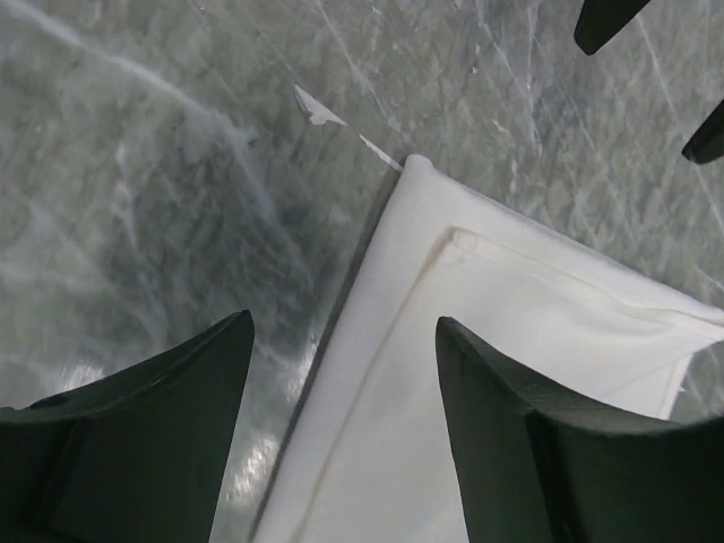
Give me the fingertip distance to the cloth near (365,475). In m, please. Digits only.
0.112
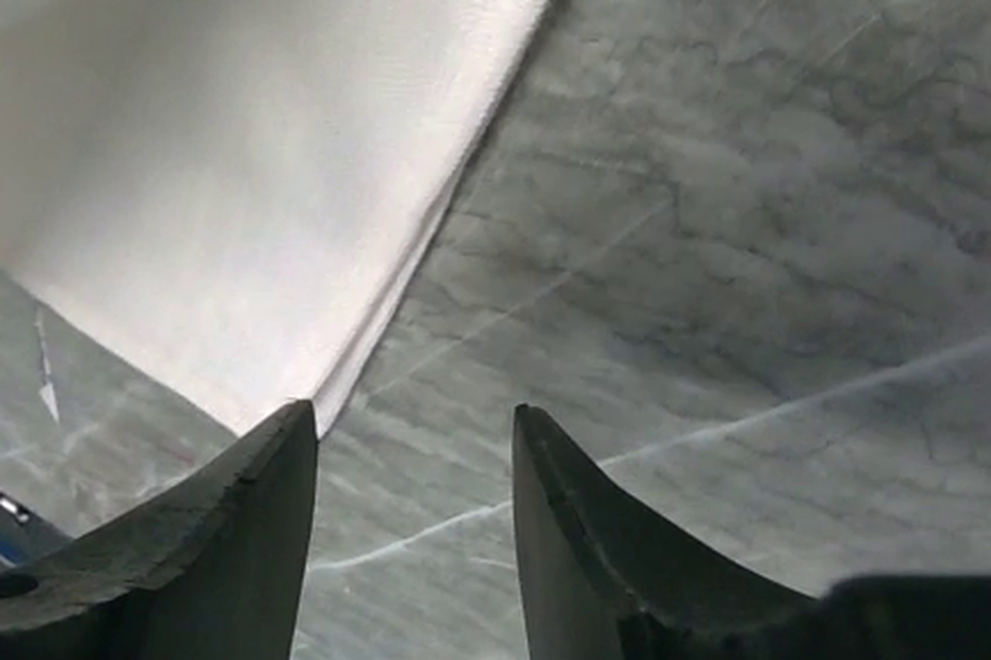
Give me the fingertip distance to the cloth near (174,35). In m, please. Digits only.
0.079
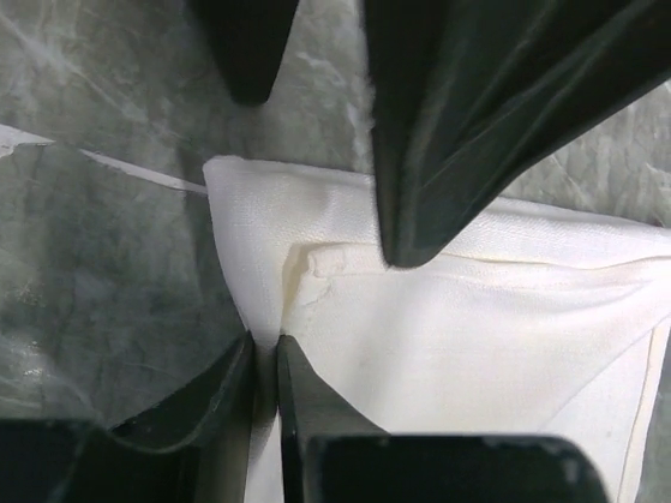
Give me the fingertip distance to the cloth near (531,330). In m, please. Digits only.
0.119
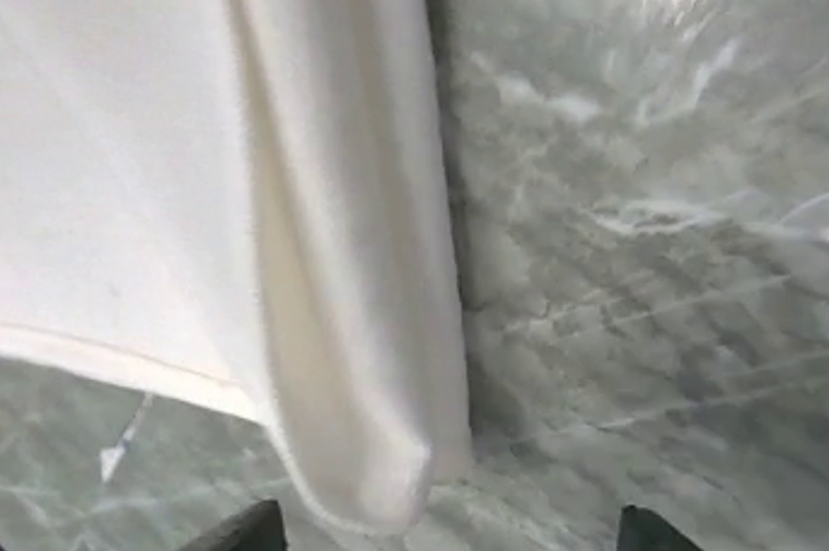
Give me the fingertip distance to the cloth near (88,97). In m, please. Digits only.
0.130
